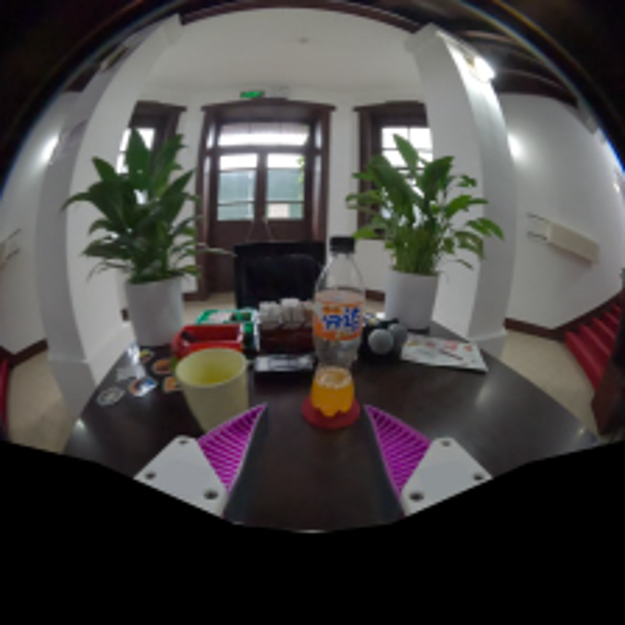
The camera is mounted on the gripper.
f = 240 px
Please tell me the depth of the dark table at <503, 405> as seen from the camera. I need it in cm. Reply in plain English.
I'd estimate 31.2 cm.
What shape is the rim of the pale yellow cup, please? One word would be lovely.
Round
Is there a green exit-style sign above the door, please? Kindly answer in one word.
Yes
Which lies at a shorter distance from the camera: the small dark teapot at <383, 341> or the point at <333, 394>? Reply in plain English.
Closer: the point at <333, 394>
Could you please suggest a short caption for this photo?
Gripper facing a cluttered tabletop
